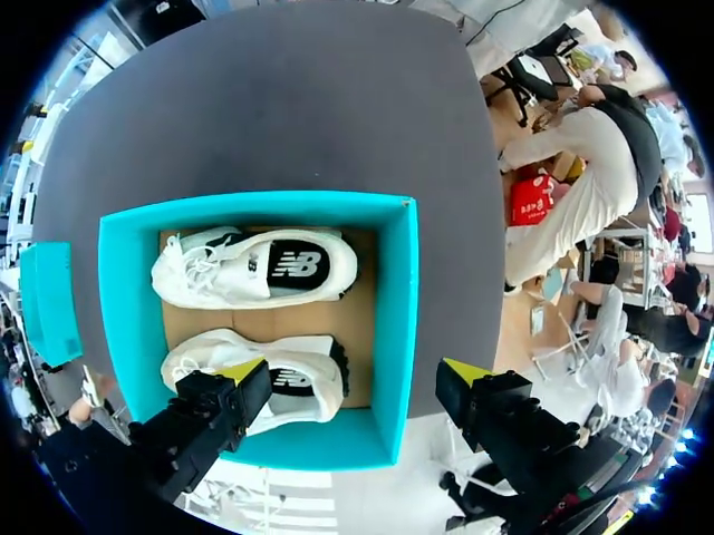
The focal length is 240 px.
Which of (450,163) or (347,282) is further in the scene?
(450,163)

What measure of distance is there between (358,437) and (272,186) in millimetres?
374

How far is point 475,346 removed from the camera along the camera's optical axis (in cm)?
36.4

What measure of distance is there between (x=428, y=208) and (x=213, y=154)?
356 mm

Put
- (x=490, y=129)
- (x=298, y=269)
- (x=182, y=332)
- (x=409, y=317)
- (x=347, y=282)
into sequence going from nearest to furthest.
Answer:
(x=409, y=317)
(x=347, y=282)
(x=298, y=269)
(x=182, y=332)
(x=490, y=129)

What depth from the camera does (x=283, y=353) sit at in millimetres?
266

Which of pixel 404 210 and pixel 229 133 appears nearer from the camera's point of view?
pixel 404 210

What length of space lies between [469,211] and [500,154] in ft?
4.063

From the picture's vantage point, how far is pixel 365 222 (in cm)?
27.8

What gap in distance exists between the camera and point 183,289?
0.742 feet

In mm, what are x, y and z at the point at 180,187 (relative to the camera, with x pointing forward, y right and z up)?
(292, -288, 141)

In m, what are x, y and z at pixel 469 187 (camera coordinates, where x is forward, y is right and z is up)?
(0.344, 0.191, 0.143)

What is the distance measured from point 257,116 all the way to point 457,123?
0.349m

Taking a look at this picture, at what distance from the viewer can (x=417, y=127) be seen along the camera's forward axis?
0.328m

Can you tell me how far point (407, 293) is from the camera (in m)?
0.203

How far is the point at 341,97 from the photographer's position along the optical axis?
311mm

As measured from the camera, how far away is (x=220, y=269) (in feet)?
0.727

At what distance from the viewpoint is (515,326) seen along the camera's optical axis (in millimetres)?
1234

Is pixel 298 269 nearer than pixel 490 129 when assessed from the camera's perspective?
Yes

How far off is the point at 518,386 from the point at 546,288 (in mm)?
1459

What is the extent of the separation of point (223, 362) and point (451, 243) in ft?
1.195

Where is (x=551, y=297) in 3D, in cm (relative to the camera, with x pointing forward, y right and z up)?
(105.9, 119.4, -14.6)

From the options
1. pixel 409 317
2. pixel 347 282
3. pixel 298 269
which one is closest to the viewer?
pixel 409 317
